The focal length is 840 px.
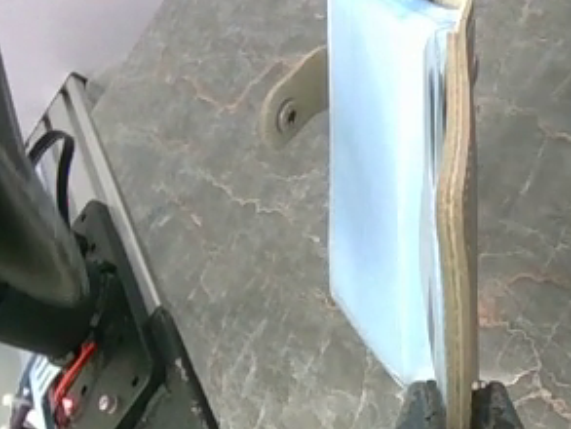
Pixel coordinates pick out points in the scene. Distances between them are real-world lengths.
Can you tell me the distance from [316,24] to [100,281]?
0.662 feet

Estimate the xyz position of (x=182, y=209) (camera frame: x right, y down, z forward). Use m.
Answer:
(-0.058, -0.002, 0.529)

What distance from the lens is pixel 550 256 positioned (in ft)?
0.940

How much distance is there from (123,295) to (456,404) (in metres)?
0.413

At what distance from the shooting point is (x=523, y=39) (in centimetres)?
34.7

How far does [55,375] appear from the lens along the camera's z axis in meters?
0.541

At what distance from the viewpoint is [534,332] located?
278 mm

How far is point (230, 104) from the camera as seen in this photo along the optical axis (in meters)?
0.533

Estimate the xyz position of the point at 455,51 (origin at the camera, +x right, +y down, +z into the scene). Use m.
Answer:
(0.029, -0.027, 0.142)

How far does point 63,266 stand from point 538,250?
15.9 centimetres

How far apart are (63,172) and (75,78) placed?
0.150 metres

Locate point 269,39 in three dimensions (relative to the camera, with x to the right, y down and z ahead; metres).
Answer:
(-0.006, -0.103, 0.529)

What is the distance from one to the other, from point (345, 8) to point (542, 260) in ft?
0.429

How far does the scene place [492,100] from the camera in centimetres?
34.7

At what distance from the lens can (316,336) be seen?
1.226 feet

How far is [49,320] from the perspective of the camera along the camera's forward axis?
50.7 centimetres

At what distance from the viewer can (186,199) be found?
0.528 metres
